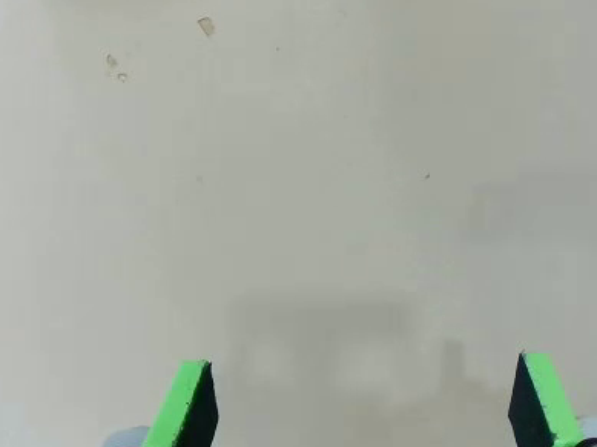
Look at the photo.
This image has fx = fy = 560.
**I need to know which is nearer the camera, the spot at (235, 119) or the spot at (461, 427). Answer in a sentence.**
The spot at (235, 119) and the spot at (461, 427) differ in depth, and the closer of them is the spot at (461, 427).

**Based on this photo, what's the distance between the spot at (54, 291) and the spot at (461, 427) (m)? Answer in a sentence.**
The vector from the spot at (54, 291) to the spot at (461, 427) has a length of 0.211 m.

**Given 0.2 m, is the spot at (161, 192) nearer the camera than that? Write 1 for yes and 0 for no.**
0

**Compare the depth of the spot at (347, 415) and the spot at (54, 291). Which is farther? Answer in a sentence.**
Given the spot at (347, 415) and the spot at (54, 291), the farther one from the lens is the spot at (54, 291).

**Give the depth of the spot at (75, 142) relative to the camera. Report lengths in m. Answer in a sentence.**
The range from the camera to the spot at (75, 142) is 0.280 m.

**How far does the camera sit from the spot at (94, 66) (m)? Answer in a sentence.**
From where the picture was taken, the spot at (94, 66) is about 0.283 m away.

